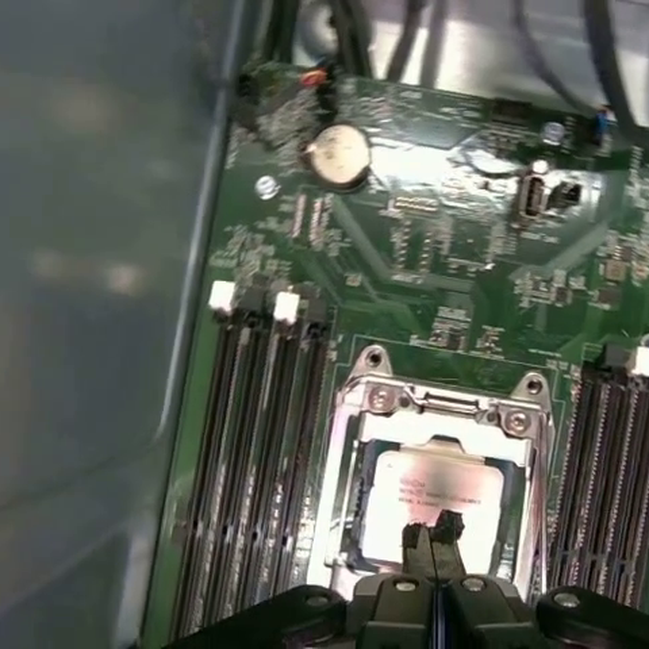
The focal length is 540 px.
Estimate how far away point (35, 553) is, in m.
0.12
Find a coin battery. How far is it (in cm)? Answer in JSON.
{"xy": [337, 156], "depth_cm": 18.1}
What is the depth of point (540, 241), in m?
0.19
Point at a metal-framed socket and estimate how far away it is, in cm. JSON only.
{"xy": [371, 406], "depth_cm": 18.1}
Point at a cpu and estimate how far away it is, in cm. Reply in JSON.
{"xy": [431, 483], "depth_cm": 17.8}
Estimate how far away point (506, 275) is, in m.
0.19
